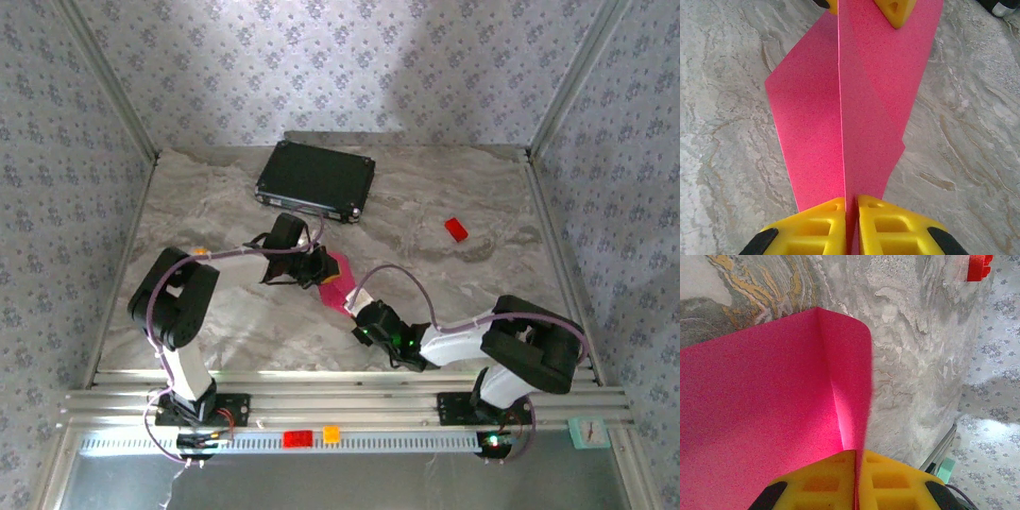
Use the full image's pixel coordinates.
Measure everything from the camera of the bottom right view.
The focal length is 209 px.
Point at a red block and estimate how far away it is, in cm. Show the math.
Location: (977, 266)
Edges: (968, 266), (990, 269)
Apparent size = √((990 − 968)² + (269 − 266)²) = 22 px
Actual size ≈ 3.3 cm
Depth = focal length × actual size / apparent size = 209 × 3.3 / 22 = 31.3 cm
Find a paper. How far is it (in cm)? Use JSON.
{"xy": [770, 414], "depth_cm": 10.3}
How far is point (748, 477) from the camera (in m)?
0.103
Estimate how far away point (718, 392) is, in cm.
8.2
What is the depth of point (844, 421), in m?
0.141
